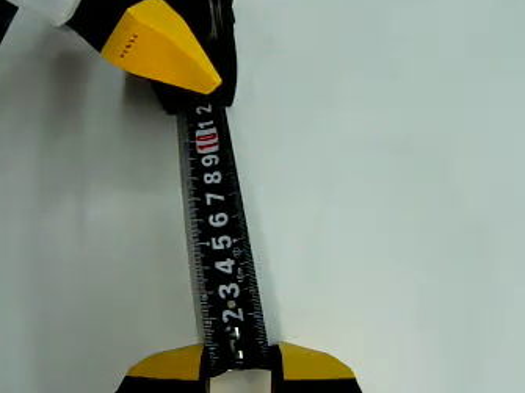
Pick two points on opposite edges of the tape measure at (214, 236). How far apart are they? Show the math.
Actual span ≈ 2.2 cm
Endpoints: (190, 240), (246, 233)
Apparent span = √((246 − 190)² + (240 − 233)²) = 56 px
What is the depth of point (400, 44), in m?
0.190
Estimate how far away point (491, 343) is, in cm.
11.6
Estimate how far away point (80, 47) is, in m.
0.212
